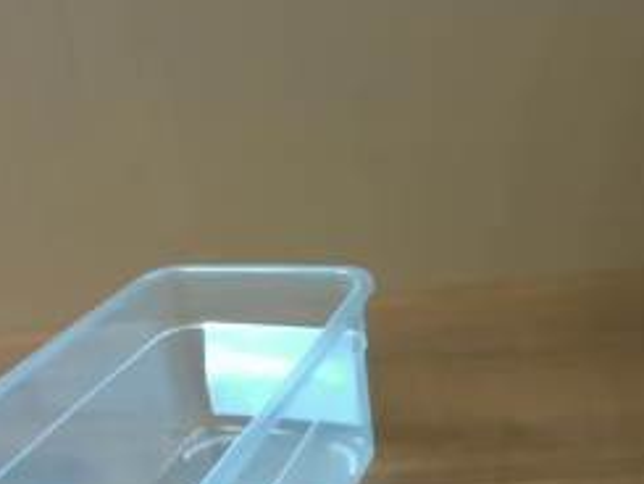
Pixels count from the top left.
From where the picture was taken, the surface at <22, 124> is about 600 mm away.
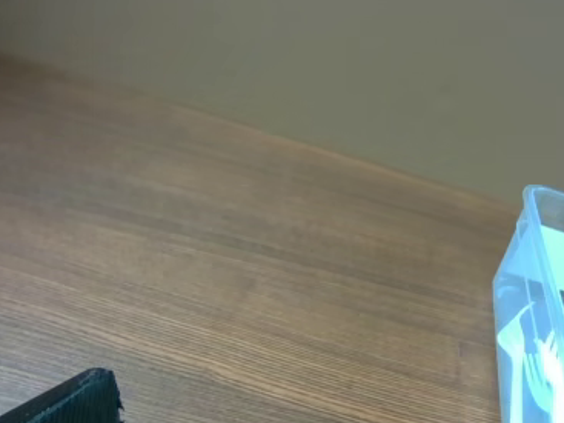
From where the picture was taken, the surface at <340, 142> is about 617 mm away.
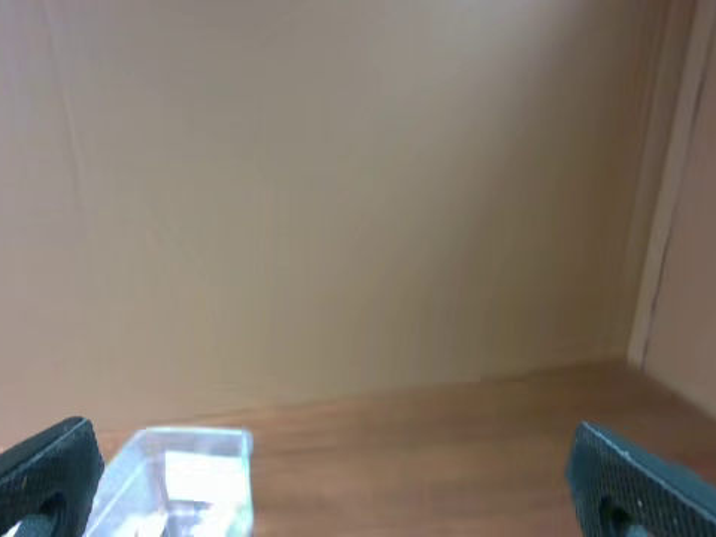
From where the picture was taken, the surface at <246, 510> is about 498 mm away.
